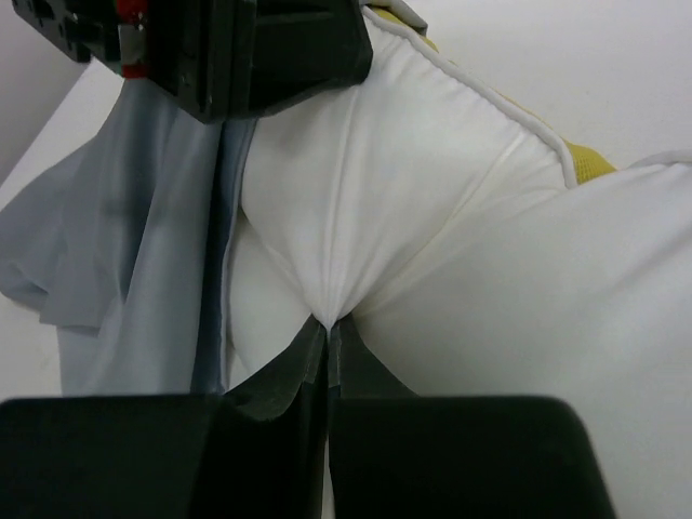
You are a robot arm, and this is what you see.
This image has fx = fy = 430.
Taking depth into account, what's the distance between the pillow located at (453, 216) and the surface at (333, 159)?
Close to 4.8 cm.
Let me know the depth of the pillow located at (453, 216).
That's 15.4 cm.
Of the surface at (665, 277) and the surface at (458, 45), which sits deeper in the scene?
The surface at (458, 45) is farther.
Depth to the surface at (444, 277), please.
I'd estimate 15.5 cm.
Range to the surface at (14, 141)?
The surface at (14, 141) sits about 70.3 cm away.
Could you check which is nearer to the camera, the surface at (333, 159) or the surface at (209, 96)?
I'd say the surface at (209, 96).
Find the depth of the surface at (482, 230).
Around 15.6 cm.
